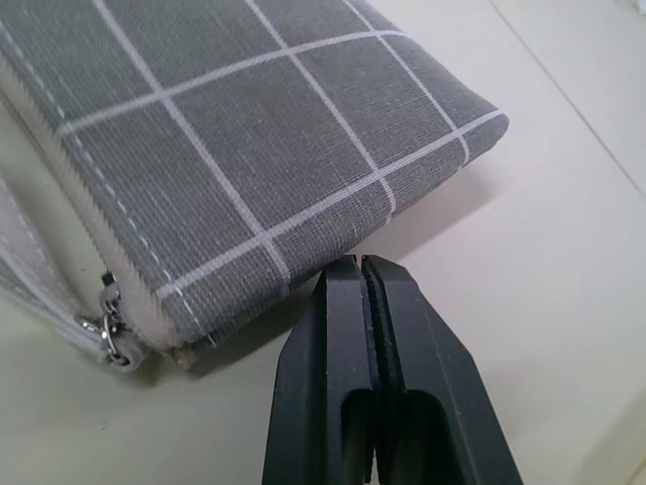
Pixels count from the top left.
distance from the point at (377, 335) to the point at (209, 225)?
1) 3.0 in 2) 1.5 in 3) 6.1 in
2

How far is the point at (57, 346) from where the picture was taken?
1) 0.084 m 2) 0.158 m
1

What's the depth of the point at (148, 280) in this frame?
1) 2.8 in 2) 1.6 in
1

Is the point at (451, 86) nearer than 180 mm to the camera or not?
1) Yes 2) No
1

